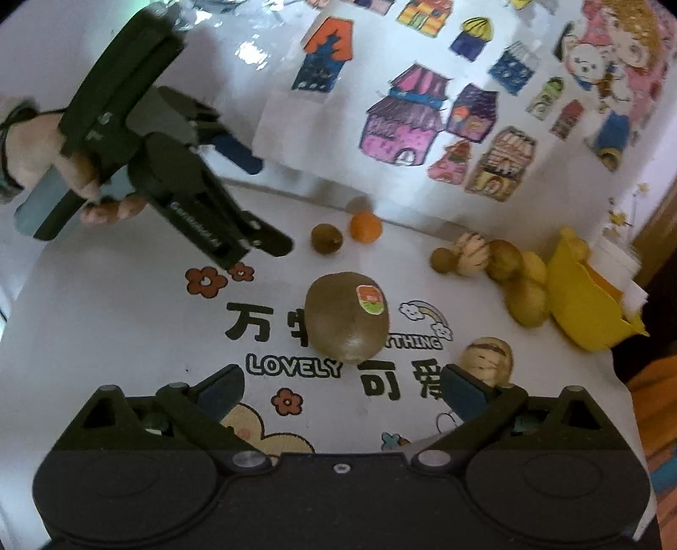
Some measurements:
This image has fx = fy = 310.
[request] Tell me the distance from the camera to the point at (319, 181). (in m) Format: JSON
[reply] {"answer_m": 0.324}
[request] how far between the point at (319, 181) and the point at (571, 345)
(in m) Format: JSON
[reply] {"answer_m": 0.414}
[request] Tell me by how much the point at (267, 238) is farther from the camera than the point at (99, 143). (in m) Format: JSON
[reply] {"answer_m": 0.092}
